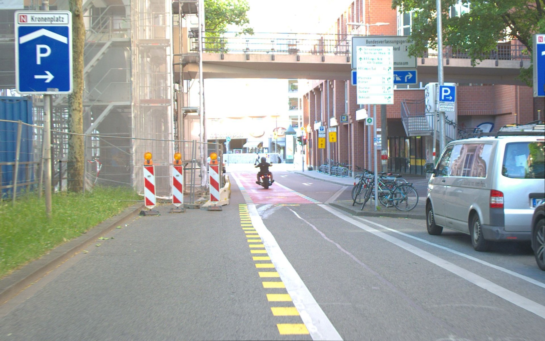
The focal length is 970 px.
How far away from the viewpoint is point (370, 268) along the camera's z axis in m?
13.3

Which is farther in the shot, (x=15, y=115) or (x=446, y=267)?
(x=15, y=115)

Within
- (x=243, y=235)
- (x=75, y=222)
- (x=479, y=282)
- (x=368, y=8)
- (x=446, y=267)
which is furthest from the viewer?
(x=368, y=8)

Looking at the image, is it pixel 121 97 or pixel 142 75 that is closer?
pixel 142 75

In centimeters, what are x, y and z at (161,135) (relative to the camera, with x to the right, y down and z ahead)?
(-355, -102, 3163)

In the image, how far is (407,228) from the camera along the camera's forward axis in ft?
69.4

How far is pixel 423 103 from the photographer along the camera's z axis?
2232 inches

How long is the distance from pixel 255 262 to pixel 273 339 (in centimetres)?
595

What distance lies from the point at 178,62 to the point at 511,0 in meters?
11.6

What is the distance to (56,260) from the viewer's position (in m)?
13.1

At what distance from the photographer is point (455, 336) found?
840 cm

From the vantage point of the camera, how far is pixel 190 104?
121 ft

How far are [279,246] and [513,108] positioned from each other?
126ft

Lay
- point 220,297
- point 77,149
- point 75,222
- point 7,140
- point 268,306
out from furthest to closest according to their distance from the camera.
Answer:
point 77,149 > point 7,140 > point 75,222 > point 220,297 > point 268,306

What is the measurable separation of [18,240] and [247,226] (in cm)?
799

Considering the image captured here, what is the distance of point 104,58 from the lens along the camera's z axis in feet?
101

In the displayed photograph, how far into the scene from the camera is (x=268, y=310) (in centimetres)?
973

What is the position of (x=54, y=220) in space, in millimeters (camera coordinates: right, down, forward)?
(-3599, 890, 16165)

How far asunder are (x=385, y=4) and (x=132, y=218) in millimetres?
36939

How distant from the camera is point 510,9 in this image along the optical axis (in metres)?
25.8

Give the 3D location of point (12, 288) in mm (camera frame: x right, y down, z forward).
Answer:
(-2750, 1281, 10351)

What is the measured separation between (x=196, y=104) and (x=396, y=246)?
83.4ft

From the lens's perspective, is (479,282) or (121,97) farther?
(121,97)
